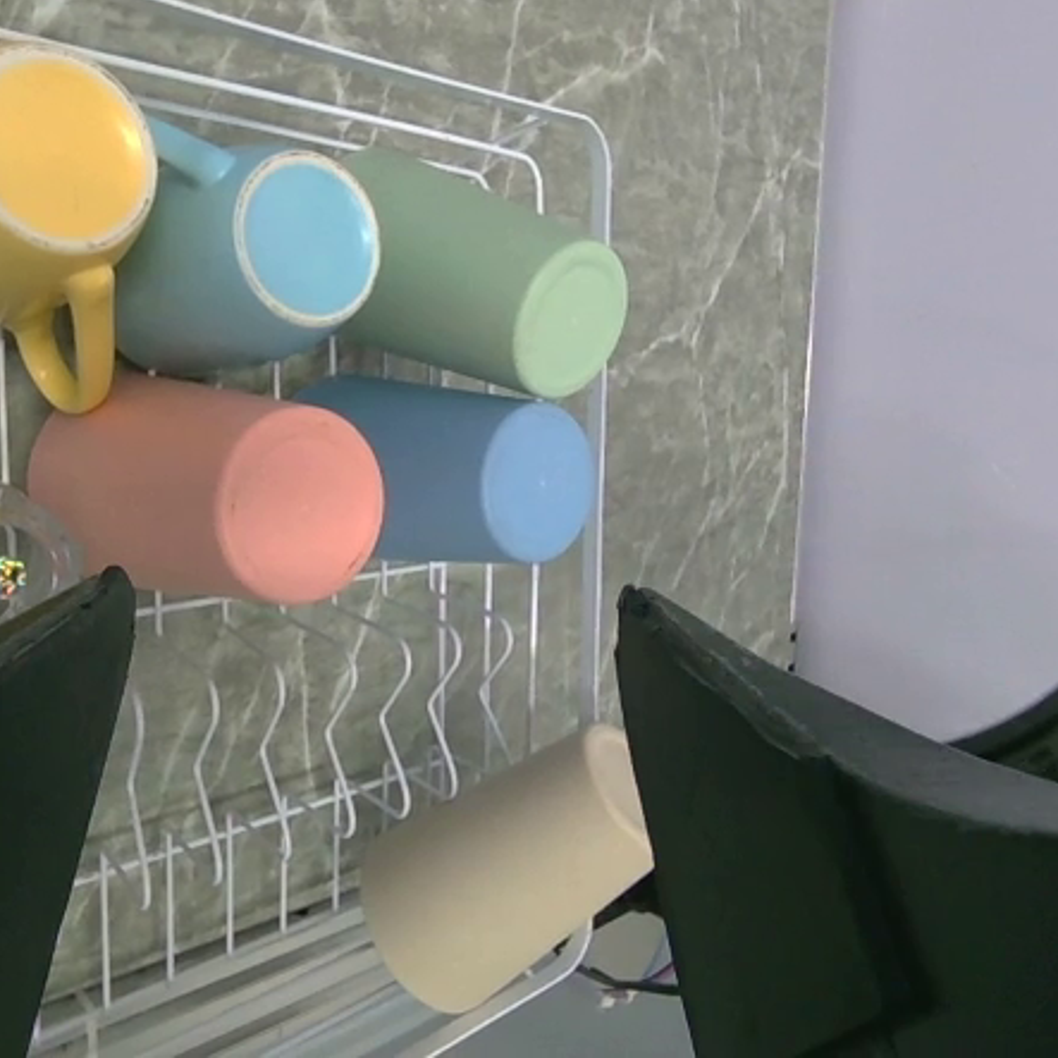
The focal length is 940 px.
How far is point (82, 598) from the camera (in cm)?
13.2
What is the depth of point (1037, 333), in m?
0.728
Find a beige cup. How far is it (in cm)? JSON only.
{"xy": [509, 892], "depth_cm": 36.6}
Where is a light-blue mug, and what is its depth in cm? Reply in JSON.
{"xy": [259, 259], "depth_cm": 29.5}
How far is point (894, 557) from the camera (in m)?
0.817
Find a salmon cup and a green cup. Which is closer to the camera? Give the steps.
Salmon cup: pixel (211, 493), depth ≈ 26.8 cm
Green cup: pixel (497, 294), depth ≈ 32.9 cm
Compare the depths: 26.8 < 32.9
Answer: salmon cup
